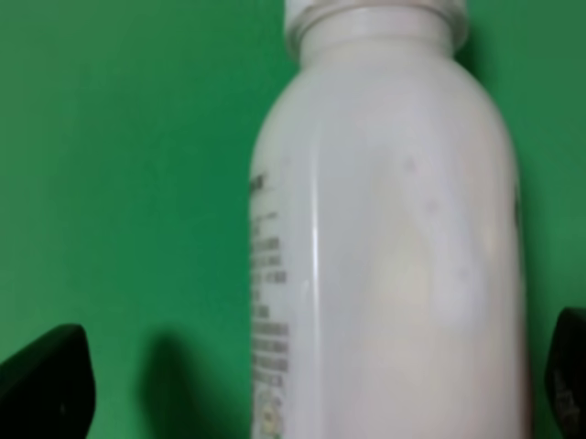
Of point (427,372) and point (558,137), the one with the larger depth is point (558,137).
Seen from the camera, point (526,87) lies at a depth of 13 centimeters.
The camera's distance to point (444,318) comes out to 7 centimeters.
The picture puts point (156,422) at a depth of 12 centimeters.
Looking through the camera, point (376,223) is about 7 centimeters away.
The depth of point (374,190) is 7 centimeters.
